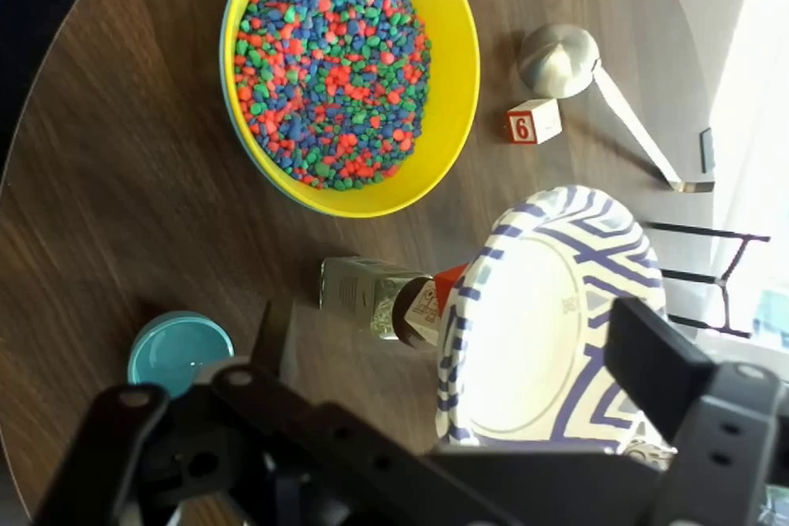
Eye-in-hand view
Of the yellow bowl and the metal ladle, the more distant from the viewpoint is the metal ladle.
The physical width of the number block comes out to 4.2 cm.
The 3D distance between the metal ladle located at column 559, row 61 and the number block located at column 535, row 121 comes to 4.8 cm.
